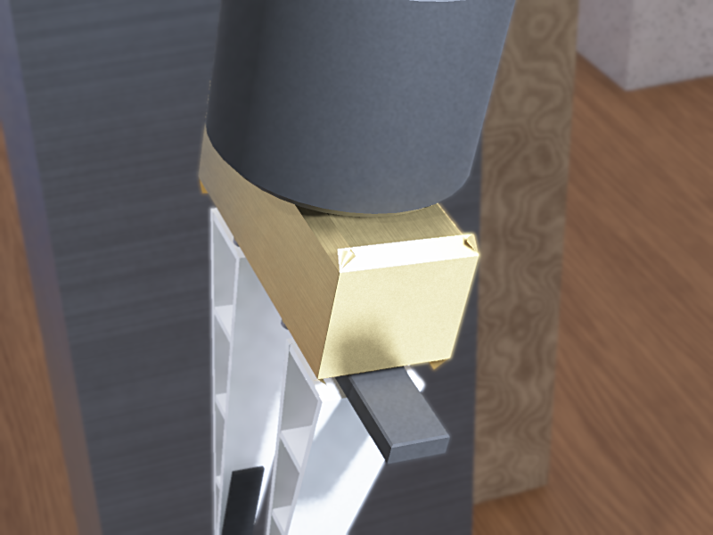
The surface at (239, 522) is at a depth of 41.4 centimetres.
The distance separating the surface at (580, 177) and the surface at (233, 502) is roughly 192.2 centimetres.
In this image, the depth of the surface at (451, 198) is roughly 88.4 centimetres.
